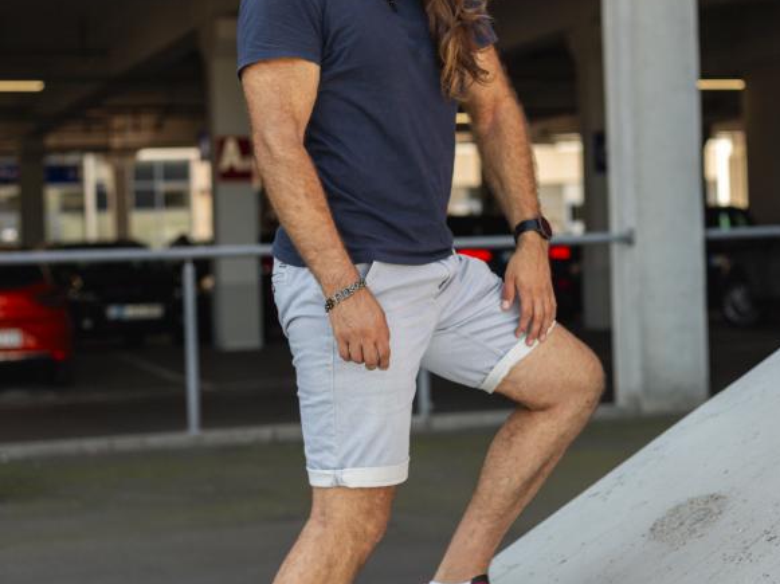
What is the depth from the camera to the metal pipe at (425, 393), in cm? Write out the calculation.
Edge pixels: (424, 370), (424, 422)
Actual size across the line of sight ≈ 35.4 cm
Size in pixels = 422 - 370 = 52 px
Focal length ≈ 1650 px
Distance from the camera = focal length * actual size / size in pixels = 1650 * 35.4 / 52 = 1123.3 cm
